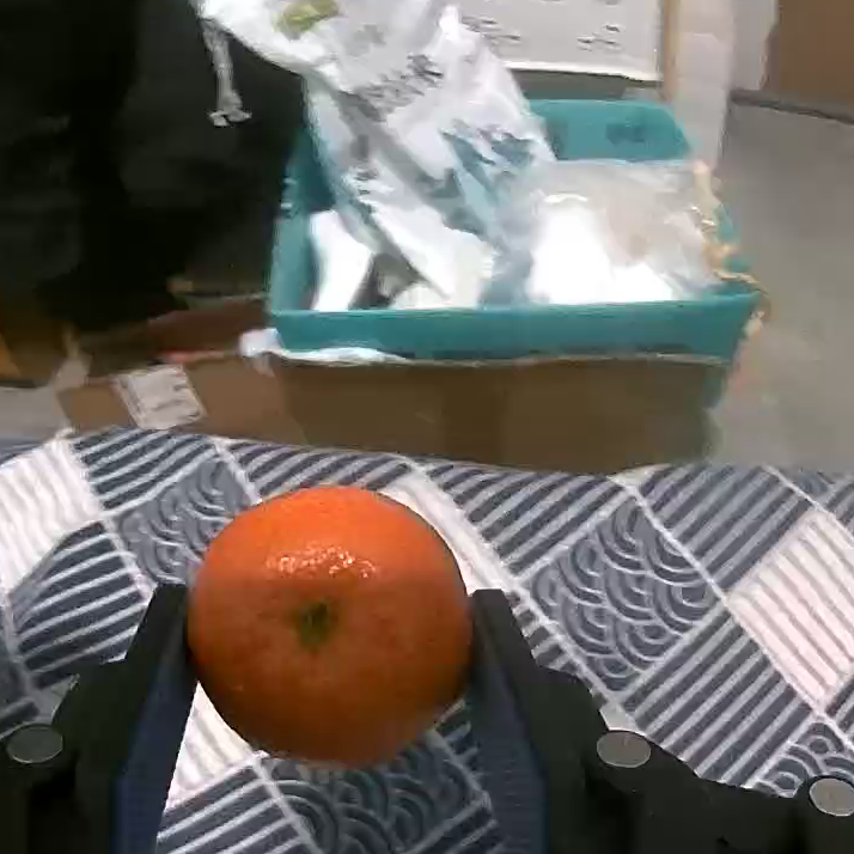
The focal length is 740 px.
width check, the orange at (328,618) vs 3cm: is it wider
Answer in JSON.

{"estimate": true}

